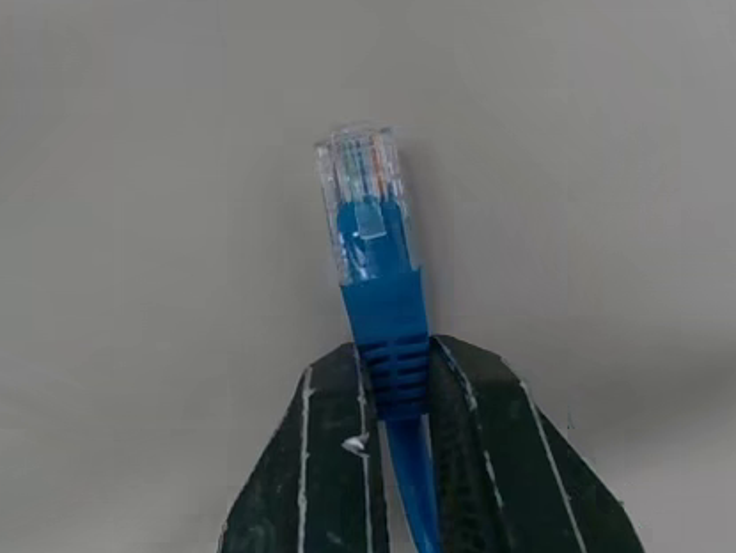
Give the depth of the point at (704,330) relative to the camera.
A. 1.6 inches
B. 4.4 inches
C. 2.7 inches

B.

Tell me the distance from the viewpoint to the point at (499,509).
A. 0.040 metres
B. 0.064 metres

B.

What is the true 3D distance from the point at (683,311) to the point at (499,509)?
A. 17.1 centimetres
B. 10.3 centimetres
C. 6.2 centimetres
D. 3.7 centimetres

C.

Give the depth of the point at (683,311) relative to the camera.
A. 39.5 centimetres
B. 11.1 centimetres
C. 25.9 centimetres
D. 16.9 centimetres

B.

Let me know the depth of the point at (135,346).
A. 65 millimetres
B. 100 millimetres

B.

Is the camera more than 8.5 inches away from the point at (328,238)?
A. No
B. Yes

A.

